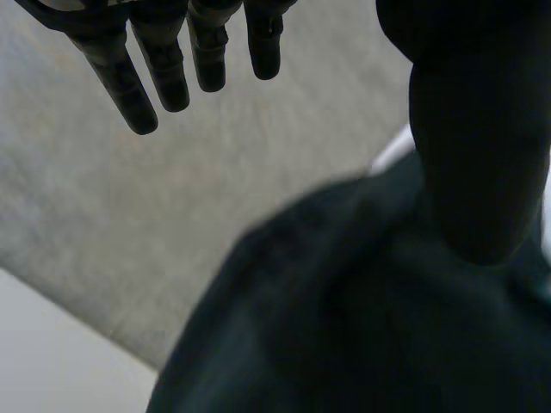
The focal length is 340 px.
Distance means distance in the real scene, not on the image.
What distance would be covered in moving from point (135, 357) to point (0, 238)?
0.826ft

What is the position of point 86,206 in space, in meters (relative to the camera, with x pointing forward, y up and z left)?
(0.477, 0.005, 0.269)

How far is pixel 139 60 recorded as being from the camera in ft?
1.547

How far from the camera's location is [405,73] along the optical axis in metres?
0.599

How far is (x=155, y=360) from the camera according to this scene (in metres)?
0.531

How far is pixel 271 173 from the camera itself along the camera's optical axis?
55.0 centimetres

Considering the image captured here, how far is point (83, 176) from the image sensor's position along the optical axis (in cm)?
47.2

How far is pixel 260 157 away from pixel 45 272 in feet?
1.157

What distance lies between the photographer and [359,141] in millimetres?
589

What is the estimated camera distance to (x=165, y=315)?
1.735 feet

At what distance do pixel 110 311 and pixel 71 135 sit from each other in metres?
0.262

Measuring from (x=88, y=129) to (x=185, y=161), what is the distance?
137mm

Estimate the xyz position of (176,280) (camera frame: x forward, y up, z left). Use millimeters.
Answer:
(527, -112, 155)

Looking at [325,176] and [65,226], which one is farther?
[325,176]

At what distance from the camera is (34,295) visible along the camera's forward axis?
1.490ft

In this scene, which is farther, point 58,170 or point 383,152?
point 383,152

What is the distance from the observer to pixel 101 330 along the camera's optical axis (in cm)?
50.2

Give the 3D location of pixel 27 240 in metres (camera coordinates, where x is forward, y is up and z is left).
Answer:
(0.461, -0.043, 0.343)

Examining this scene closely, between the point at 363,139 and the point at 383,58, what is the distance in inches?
5.72

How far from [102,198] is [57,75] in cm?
17.3

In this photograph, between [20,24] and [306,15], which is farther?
[306,15]
